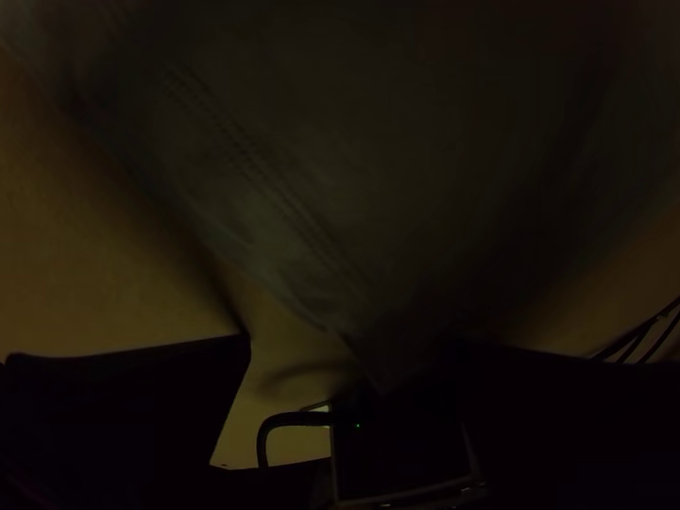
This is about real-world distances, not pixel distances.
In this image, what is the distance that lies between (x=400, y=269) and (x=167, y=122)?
71 mm

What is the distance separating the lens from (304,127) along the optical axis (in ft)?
0.207

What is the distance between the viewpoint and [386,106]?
2.40 inches

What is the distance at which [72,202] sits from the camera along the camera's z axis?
0.225 feet

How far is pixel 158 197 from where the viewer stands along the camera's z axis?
71mm

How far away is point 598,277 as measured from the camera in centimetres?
10.4

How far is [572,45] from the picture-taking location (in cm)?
4.9

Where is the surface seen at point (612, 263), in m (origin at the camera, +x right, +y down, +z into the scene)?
(0.112, 0.003, 0.100)

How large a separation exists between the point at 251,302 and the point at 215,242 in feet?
0.083

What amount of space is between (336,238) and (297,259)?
12 mm

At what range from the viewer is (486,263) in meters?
0.093

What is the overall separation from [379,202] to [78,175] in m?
0.079

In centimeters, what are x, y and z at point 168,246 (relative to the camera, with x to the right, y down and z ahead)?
(-4.7, -0.2, 8.2)

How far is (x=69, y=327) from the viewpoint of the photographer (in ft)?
0.347

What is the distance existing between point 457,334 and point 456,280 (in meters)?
0.030

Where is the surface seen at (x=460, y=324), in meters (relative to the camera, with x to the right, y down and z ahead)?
(0.044, 0.025, 0.112)

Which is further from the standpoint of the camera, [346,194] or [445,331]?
[445,331]

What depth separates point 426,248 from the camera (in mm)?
87

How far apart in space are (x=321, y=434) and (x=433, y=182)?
0.182 metres

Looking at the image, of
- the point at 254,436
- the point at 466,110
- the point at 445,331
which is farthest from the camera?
the point at 254,436

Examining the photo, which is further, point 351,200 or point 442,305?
point 442,305

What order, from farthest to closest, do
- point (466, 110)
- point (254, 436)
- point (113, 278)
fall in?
1. point (254, 436)
2. point (113, 278)
3. point (466, 110)

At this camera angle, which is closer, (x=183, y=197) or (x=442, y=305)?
(x=183, y=197)
